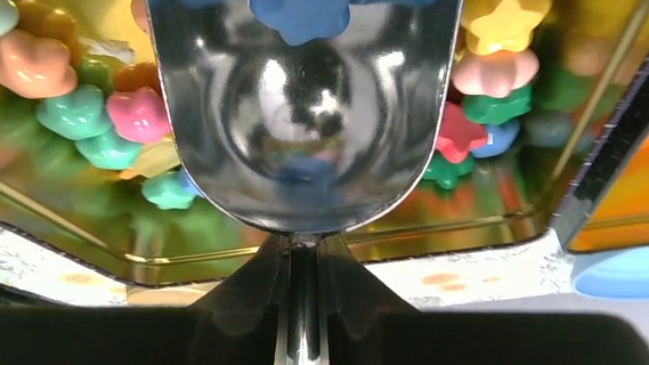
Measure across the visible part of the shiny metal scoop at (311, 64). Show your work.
Actual size ≈ 6.0 cm
Opposite edges: (159, 64), (449, 64)
Size in pixels = 449 - 159 = 290 px
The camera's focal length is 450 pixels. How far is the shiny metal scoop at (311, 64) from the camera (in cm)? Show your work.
Distance = focal length × actual size / size in pixels = 450 × 6.0 / 290 = 9.3 cm
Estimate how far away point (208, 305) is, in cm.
7.9
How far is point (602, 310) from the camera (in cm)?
49.0
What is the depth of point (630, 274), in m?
0.375
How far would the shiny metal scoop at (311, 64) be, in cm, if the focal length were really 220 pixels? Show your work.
Distance = focal length × actual size / size in pixels = 220 × 6.0 / 290 = 4.6 cm
